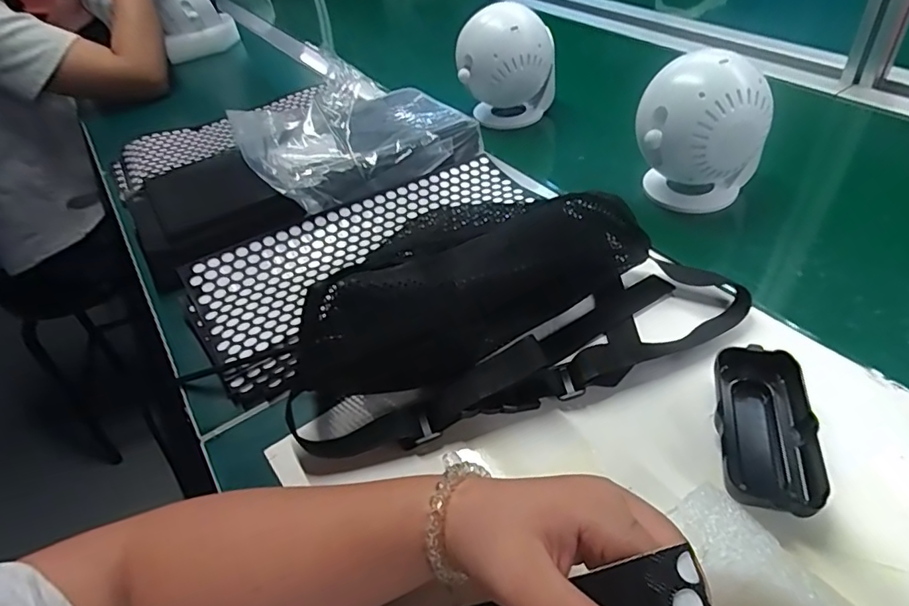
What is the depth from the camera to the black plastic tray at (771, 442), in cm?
32.5
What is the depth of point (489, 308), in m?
0.349
